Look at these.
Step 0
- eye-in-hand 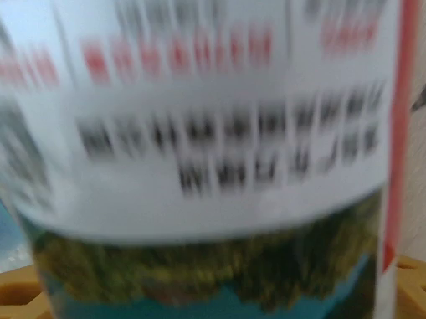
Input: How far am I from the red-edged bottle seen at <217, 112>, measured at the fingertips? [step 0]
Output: Approx. 2.4 inches.
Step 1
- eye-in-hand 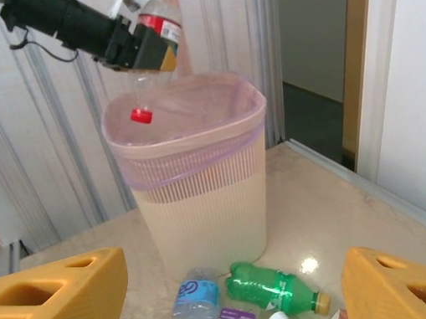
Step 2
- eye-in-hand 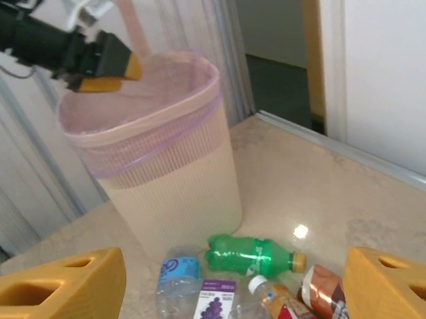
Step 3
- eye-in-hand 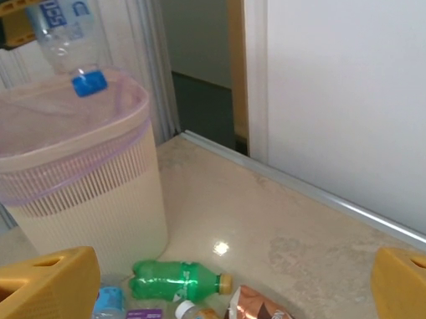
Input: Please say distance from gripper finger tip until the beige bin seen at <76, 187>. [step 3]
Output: Approx. 15.9 inches.
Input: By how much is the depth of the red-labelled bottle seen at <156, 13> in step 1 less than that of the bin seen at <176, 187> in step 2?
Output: 2.7 inches.
